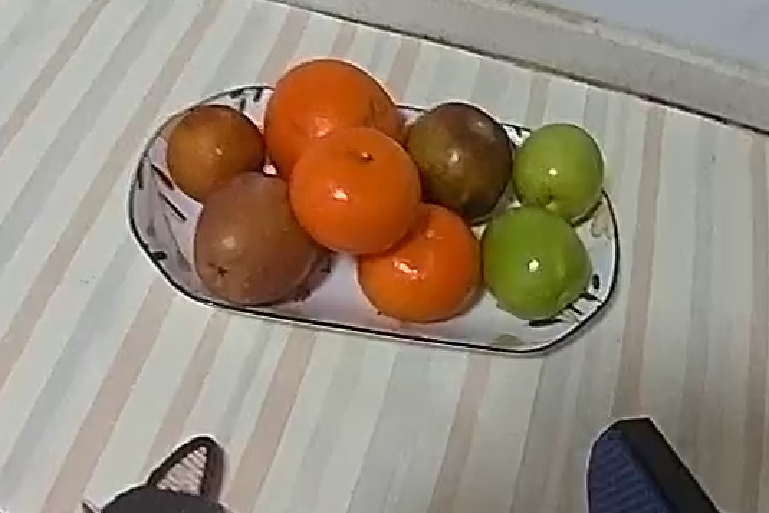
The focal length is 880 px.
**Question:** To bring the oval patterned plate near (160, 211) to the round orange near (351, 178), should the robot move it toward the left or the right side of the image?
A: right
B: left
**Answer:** A

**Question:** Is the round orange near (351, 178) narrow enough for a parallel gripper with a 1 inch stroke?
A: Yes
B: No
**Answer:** B

